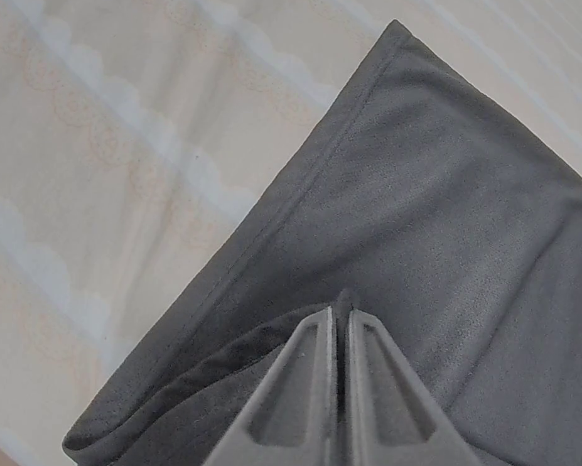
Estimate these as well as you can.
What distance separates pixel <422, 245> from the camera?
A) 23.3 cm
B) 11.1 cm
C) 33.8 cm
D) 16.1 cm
D
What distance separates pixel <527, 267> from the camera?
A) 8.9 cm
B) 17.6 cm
B
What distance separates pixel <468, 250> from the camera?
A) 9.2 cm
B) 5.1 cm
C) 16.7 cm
C
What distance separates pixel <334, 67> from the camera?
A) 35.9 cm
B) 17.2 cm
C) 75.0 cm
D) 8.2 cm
B
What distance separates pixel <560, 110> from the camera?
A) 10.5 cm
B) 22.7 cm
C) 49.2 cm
B
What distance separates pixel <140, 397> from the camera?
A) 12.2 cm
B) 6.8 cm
A
